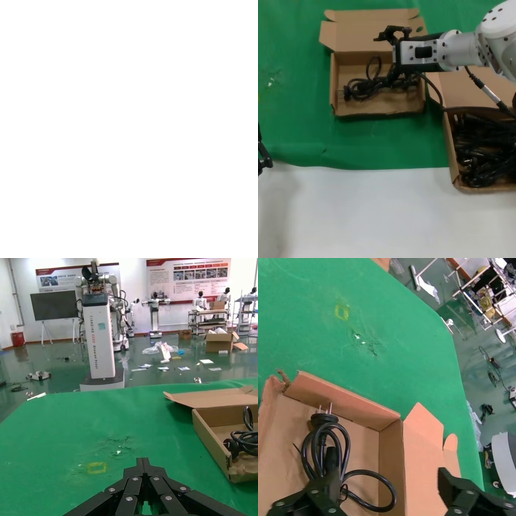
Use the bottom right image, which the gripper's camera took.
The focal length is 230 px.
How much farther off is the spot at [375, 269] than the spot at [289, 408]? No need to be exact. Answer: ~14 in
Checking: how far is the spot at [279, 370] from my camera right now? No need to be exact. Answer: ~10 in
Does the spot at [402, 416] lie beyond 30 in of the camera? Answer: no
nearer the camera? the spot at [484, 471] or the spot at [297, 429] Answer: the spot at [297, 429]
At what distance from the camera does the spot at [482, 368] appear? No need to be exact. Answer: ~130 in
How far are the spot at [482, 368] and the spot at [289, 408] from each other? No need to be exact. Answer: ~133 in
